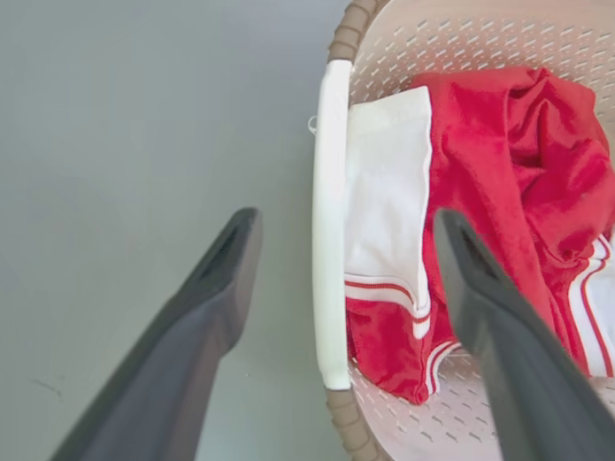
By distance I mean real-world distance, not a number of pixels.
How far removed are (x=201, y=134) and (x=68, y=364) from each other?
19.3 centimetres

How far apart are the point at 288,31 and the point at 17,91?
20.6 cm

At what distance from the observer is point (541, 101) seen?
214 millimetres

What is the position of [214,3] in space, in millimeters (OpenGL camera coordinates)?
(-74, 179, -332)

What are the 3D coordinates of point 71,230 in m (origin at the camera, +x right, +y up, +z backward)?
(-0.174, 0.000, -0.328)

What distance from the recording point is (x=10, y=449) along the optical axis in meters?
0.291

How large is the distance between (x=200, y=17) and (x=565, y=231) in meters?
0.299

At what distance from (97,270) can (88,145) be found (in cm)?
9.4

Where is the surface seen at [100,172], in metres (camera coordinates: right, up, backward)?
(-0.155, 0.044, -0.330)

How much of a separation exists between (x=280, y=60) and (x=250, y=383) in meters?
0.231

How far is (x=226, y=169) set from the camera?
323 mm

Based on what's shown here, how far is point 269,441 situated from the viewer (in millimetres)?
296

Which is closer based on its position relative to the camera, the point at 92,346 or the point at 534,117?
the point at 534,117

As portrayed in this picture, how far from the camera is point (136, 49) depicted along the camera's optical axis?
330mm

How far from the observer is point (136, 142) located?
332mm

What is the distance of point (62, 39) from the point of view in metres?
0.322

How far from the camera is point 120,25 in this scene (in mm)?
328

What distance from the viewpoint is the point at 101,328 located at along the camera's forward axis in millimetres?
330

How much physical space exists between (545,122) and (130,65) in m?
0.293
